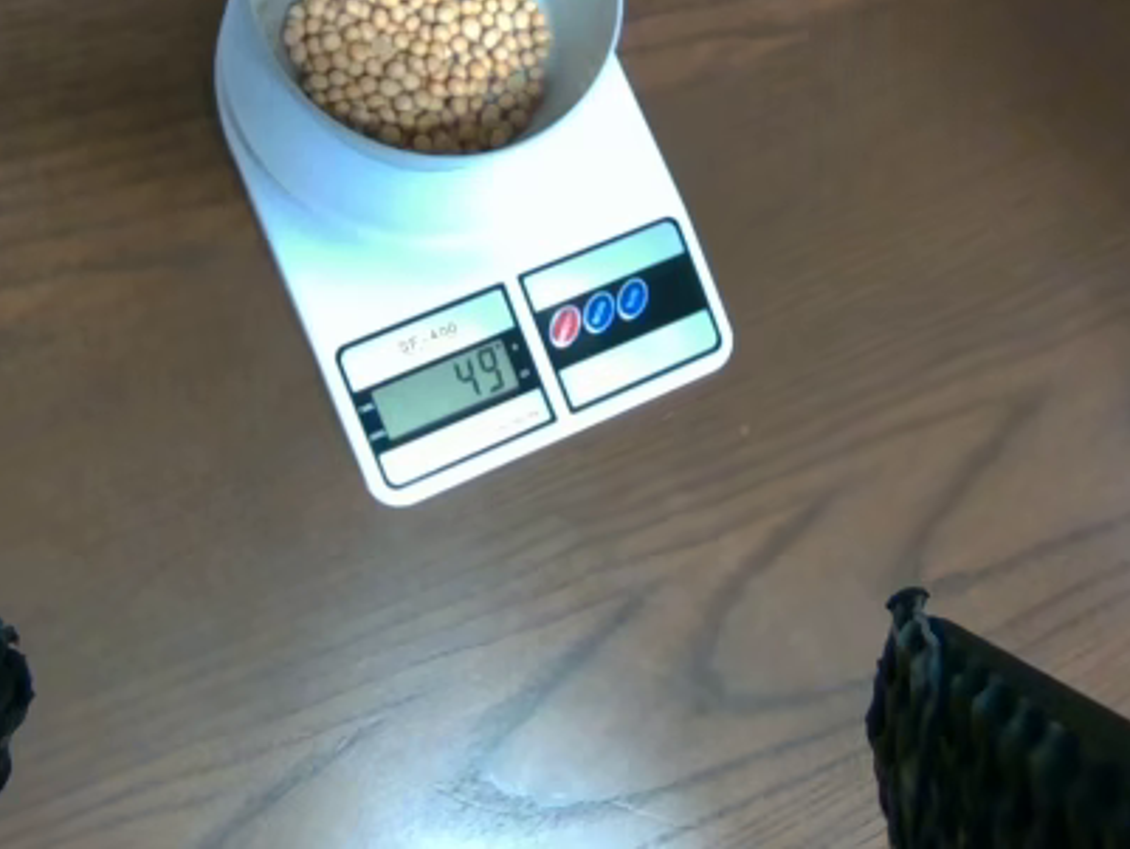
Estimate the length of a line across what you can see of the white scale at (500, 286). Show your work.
Real size ≈ 15.1 cm
Edges: (278, 260), (641, 114)
Apparent size = √((641 − 278)² + (260 − 114)²) = 391 px
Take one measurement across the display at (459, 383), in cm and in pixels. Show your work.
Real size ≈ 5.2 cm
Edges: (382, 416), (512, 361)
Apparent size = √((512 − 382)² + (416 − 361)²) = 141 px
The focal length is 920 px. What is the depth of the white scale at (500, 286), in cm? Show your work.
Distance = focal length × real size / apparent size = 920 × 15.1 / 391 = 35.5 cm
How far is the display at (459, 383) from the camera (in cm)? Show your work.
Distance = focal length × real size / apparent size = 920 × 5.2 / 141 = 33.9 cm
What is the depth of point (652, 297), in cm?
35.2
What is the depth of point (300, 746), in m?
0.326
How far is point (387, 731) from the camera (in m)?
0.331
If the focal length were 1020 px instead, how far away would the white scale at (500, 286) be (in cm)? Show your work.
Distance = focal length × real size / apparent size = 1020 × 15.1 / 391 = 39.4 cm
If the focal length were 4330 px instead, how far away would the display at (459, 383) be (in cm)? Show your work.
Distance = focal length × real size / apparent size = 4330 × 5.2 / 141 = 159.7 cm
